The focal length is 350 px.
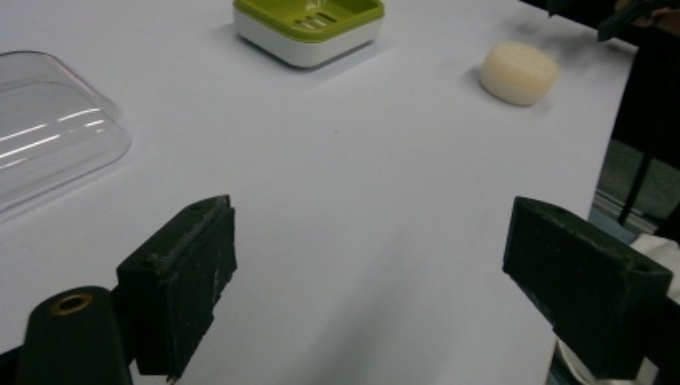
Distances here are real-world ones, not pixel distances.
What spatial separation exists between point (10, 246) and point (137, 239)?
0.05 metres

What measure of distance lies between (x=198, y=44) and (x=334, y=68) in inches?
4.68

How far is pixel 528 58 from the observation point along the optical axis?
0.32m

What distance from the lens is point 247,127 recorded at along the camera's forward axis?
0.24 meters

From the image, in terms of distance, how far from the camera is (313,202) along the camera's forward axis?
0.21 m

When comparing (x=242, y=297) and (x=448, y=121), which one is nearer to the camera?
(x=242, y=297)

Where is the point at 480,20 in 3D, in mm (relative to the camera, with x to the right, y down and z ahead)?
(193, -239, 478)

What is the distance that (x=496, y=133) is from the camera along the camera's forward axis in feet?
0.96

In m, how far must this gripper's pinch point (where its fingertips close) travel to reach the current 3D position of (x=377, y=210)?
0.10

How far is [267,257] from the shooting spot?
17.7cm

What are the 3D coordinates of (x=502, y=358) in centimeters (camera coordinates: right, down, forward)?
(7.8, 7.9, 16.5)

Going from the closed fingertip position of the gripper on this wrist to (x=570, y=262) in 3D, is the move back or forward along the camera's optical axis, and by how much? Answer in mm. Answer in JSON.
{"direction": "back", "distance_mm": 37}

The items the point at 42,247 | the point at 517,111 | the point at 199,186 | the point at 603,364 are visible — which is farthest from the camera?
the point at 517,111

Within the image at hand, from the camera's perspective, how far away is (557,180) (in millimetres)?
268

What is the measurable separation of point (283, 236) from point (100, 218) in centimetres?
9.1

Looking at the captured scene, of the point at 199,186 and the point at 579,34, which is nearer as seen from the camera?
the point at 199,186

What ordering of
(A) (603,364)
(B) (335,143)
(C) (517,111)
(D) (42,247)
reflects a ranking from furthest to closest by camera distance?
(C) (517,111)
(B) (335,143)
(D) (42,247)
(A) (603,364)

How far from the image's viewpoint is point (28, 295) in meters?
0.14

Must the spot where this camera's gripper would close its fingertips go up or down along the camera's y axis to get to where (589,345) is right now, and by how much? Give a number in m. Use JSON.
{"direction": "down", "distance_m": 0.024}

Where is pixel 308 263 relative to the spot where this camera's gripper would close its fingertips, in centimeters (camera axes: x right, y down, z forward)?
(-2.6, 2.9, 6.5)

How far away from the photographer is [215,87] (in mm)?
261

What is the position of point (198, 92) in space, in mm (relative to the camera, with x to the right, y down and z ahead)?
(-104, -74, 254)

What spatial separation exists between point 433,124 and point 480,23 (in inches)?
10.86

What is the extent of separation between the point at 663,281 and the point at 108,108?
266 millimetres

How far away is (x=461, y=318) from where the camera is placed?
17.5cm

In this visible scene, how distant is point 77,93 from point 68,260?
4.80 inches

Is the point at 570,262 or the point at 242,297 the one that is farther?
the point at 242,297
